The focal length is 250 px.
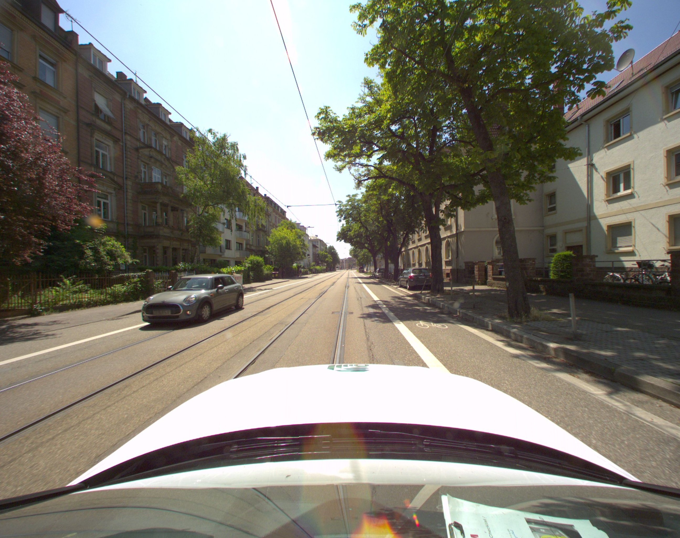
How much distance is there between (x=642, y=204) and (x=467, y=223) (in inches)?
338

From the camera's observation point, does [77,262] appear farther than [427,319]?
Yes

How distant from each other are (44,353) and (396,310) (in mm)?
8798

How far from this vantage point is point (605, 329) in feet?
17.5

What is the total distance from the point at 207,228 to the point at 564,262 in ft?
83.0

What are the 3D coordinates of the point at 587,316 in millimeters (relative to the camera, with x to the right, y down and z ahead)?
(6203, 1233, 6504)

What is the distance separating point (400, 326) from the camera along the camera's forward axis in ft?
21.4

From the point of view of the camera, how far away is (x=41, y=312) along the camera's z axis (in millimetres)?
9151

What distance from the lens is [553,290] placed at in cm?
1084

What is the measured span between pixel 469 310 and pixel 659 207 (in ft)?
40.6

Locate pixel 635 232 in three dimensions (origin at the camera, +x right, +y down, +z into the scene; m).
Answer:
(14.96, -1.75, 13.08)

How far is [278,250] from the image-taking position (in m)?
46.3

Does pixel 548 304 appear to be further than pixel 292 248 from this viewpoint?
No

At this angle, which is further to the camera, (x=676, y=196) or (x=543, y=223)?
(x=543, y=223)

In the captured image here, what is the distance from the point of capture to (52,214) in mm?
8189

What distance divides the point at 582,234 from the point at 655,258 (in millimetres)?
10766

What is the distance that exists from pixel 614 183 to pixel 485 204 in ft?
21.8

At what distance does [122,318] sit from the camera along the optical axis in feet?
31.1

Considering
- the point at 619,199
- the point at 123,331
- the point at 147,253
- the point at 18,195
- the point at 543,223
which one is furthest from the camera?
the point at 147,253

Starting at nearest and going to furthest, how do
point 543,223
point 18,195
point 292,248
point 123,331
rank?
point 123,331
point 18,195
point 543,223
point 292,248

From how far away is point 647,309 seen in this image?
6.85 m

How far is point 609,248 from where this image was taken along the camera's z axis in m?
14.5

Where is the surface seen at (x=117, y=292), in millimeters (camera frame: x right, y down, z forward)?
(-11035, 1185, 12379)
